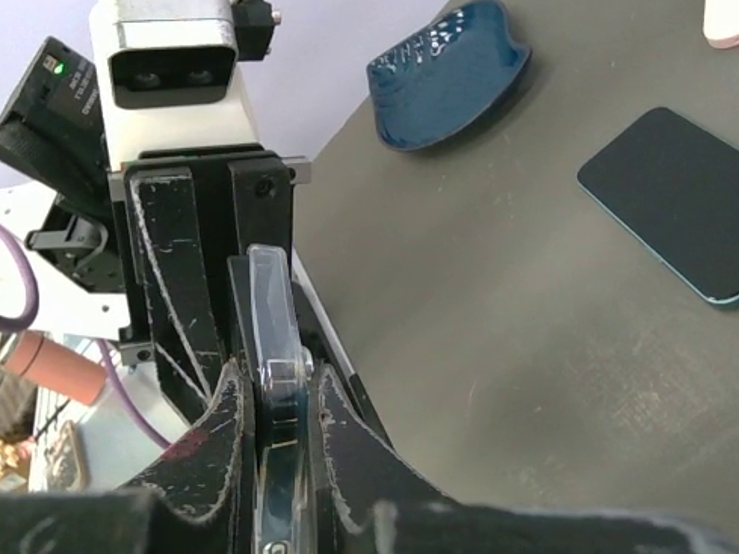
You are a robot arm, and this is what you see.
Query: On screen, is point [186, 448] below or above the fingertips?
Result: below
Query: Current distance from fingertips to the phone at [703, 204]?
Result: 31 cm
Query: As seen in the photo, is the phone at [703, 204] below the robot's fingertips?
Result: no
